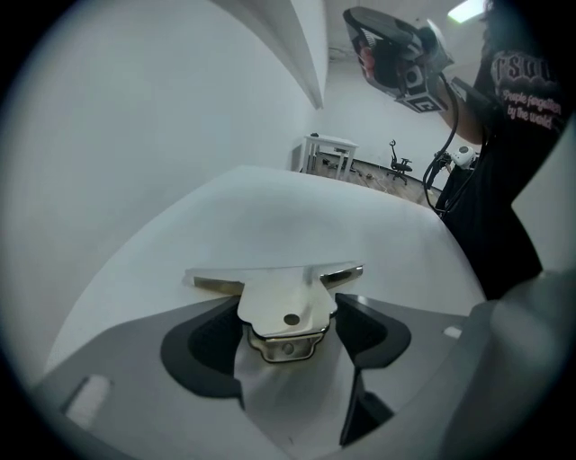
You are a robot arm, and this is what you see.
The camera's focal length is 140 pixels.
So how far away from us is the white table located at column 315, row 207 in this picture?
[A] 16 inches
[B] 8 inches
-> B
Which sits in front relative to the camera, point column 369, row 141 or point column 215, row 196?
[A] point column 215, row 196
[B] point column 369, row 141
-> A
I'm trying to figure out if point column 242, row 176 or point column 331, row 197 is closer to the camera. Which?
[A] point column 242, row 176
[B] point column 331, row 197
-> B
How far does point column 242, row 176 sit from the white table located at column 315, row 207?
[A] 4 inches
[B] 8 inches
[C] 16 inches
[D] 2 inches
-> B
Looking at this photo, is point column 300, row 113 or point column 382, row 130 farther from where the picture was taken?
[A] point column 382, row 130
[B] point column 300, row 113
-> A
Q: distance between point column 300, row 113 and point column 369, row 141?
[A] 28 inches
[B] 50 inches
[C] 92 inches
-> C
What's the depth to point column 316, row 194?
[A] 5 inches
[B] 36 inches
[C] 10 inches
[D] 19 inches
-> C
